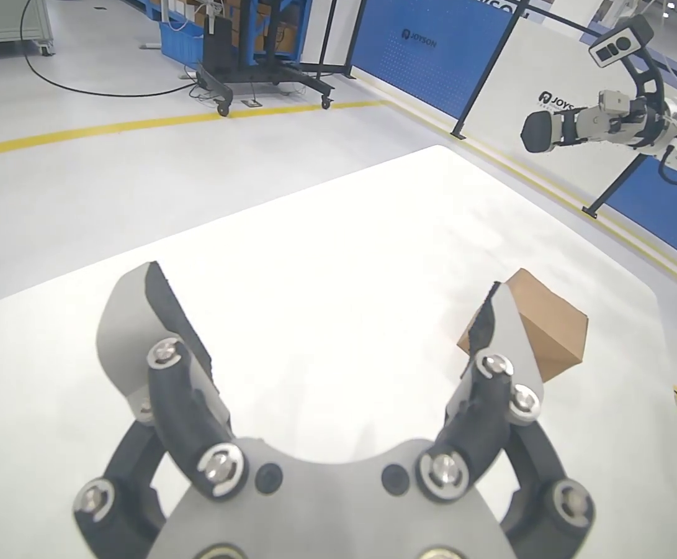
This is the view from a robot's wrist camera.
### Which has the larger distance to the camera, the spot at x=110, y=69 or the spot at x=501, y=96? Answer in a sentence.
It would be the spot at x=501, y=96.

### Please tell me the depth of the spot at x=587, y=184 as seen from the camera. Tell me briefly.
2.53 meters.

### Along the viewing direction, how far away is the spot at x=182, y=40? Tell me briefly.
Close to 2.17 meters.

